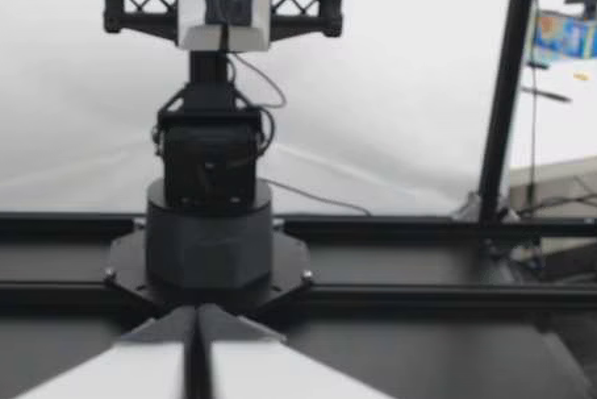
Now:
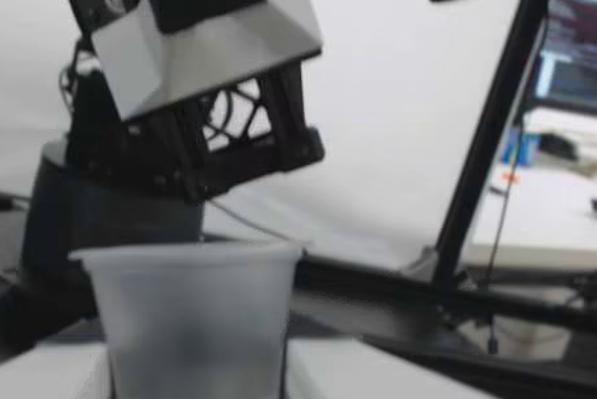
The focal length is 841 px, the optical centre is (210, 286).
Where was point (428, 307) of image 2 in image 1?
[476, 243]
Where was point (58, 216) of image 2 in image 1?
[166, 243]
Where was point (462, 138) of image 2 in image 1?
[488, 94]
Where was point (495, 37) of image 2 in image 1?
[501, 7]
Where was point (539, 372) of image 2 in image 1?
[561, 291]
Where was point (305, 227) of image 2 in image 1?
[370, 187]
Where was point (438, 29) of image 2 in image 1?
[451, 10]
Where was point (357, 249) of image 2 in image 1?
[415, 199]
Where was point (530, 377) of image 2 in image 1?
[553, 297]
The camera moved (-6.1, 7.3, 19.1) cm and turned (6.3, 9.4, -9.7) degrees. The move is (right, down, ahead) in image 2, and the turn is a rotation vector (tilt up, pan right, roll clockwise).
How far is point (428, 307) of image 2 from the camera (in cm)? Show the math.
In image 1: (476, 243)
Lens distortion: small
Corrected for the turn = (476, 243) rotated by (-6.3, -9.4, 9.7) degrees = (327, 368)
Parallax in x = 327 - 428 = -101 px
Pixels from centre = 327 - 210 = 117 px
Depth = (focal length × move right - pixels from centre × move ahead) / parallax = (841 × (-6.1) - 117 × 19.1) / (-101) = (-5130.1 - 2234.7) / (-101) = -7364.8 / (-101) = 72.9 cm
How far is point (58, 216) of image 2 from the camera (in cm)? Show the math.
In image 1: (166, 243)
Lens distortion: small
Corrected for the turn = (166, 243) rotated by (-6.3, -9.4, 9.7) degrees = (26, 317)
Parallax in y = 317 - 216 = 101 px
Pixels from centre = 317 - 286 = 31 px
Depth = (focal length × move down - pixels from centre × move ahead) / parallax = (841 × 7.3 - 31 × 19.1) / 101 = (6139.3 - 592.1) / 101 = 5547.2 / 101 = 54.9 cm
